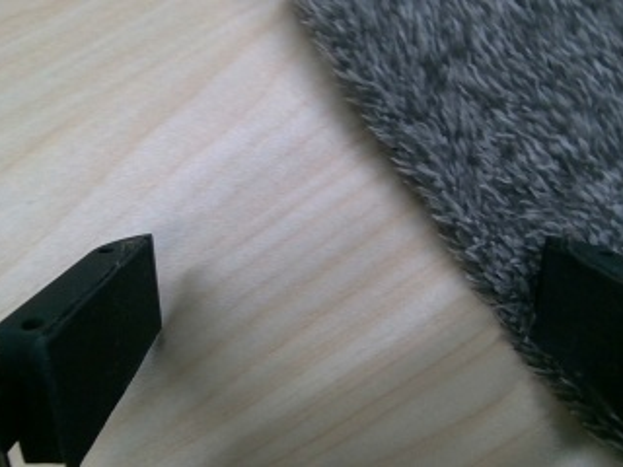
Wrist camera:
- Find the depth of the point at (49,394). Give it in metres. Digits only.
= 0.057
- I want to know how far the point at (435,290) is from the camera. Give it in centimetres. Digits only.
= 10.3
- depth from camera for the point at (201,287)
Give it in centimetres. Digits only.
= 10.4
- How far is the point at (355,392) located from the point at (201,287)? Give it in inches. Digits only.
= 1.8
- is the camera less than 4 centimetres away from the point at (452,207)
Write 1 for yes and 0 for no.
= 0
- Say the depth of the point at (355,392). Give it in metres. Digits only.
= 0.098
